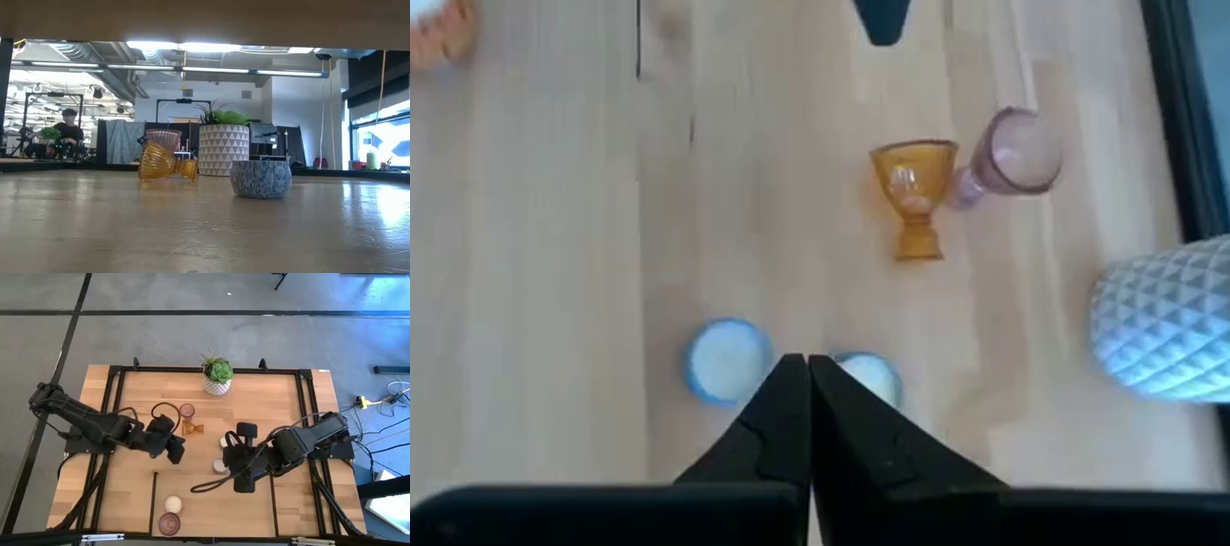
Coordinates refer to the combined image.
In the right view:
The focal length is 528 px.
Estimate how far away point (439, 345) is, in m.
0.226
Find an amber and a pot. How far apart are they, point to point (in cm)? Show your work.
Amber: pixel (913, 195), depth ≈ 41.2 cm
Pot: pixel (1183, 331), depth ≈ 38.7 cm
Offset across the image ≈ 22.1 cm
Depth offset = 41.2 - 38.7 = 2.5 cm
Distance = √(offset across the image² + depth offset²) = √(22.1² + 2.5²) = 22.2 cm
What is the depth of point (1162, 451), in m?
0.471
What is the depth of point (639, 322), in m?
0.246
